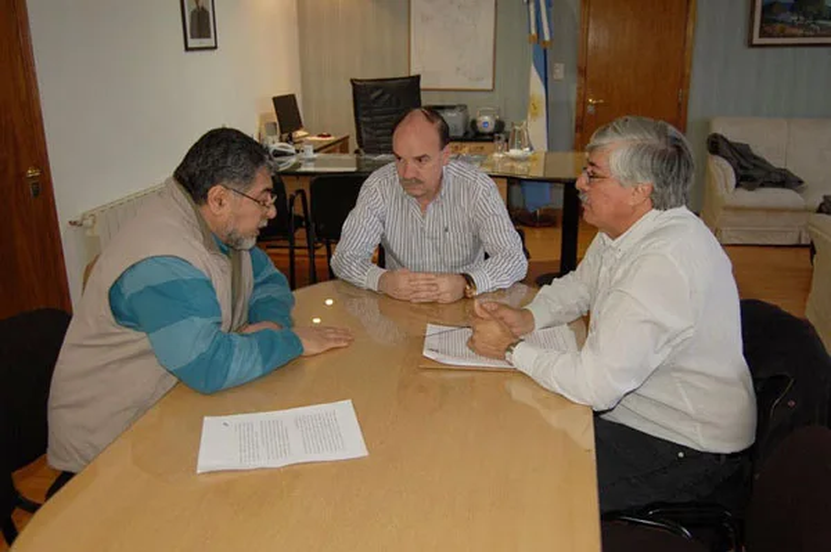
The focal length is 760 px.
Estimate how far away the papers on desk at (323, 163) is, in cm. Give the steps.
Opposite edges: (299, 163), (357, 163)
Actual span across the view ~ 36.8 cm
Span in the image = 357 - 299 = 58 px
Depth = focal length * actual span / span in the image = 760 * 36.8 / 58 = 482.2 cm
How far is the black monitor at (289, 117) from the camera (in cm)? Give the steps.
Opposite edges: (280, 95), (290, 136)
Actual span across the view ~ 34.9 cm
Span in the image = sqrt((290 - 280)**2 + (136 - 95)**2) = 42 px
Depth = focal length * actual span / span in the image = 760 * 34.9 / 42 = 631.5 cm
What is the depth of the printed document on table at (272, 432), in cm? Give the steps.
Opposite edges: (198, 448), (360, 427)
Actual span across the view ~ 30.8 cm
Span in the image = sqrt((360 - 198)**2 + (448 - 427)**2) = 163 px
Depth = focal length * actual span / span in the image = 760 * 30.8 / 163 = 143.6 cm
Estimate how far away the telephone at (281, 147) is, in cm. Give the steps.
Opposite edges: (263, 139), (295, 155)
Actual span across the view ~ 24.6 cm
Span in the image = sqrt((295 - 263)**2 + (155 - 139)**2) = 36 px
Depth = focal length * actual span / span in the image = 760 * 24.6 / 36 = 519.3 cm
